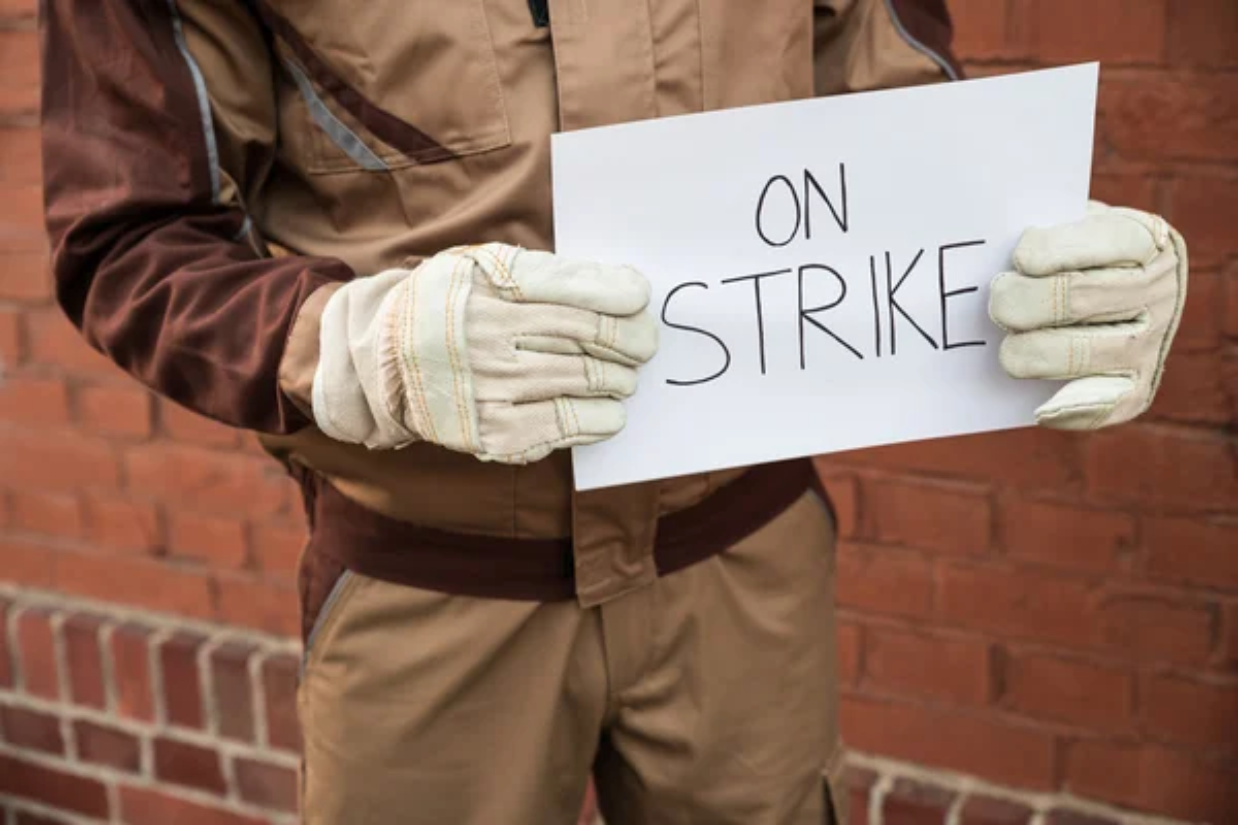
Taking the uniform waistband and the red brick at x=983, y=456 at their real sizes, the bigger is the uniform waistband.
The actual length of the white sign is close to 0.4 m.
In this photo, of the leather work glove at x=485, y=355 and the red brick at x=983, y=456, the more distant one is the red brick.
